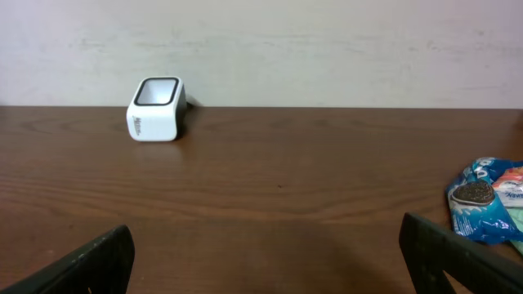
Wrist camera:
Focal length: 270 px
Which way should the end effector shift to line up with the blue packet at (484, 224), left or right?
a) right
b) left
a)
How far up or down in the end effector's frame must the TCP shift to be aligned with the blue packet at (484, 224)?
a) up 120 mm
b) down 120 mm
b)
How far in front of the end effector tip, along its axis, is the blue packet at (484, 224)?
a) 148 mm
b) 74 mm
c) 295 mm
a)
